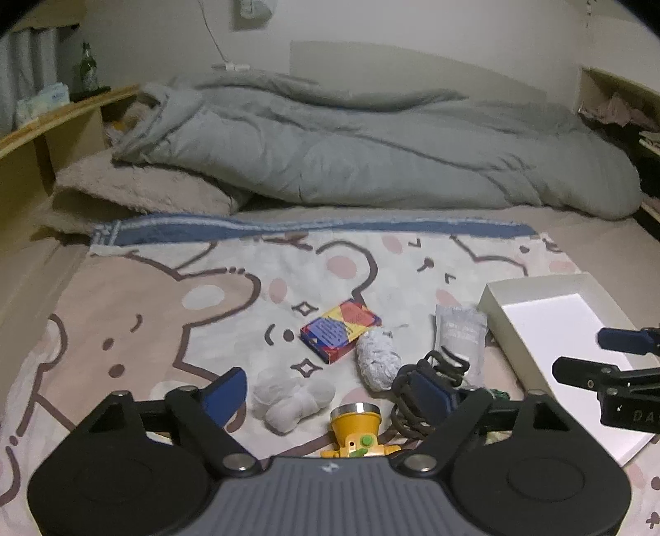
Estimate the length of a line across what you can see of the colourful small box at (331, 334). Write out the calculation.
Physical size ≈ 9.3 cm
Endpoints: (312, 348), (368, 309)
Size in the image = √((368 − 312)² + (348 − 309)²) = 68 px
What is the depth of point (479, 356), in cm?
35.8
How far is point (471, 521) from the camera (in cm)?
4.1
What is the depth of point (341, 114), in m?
0.745
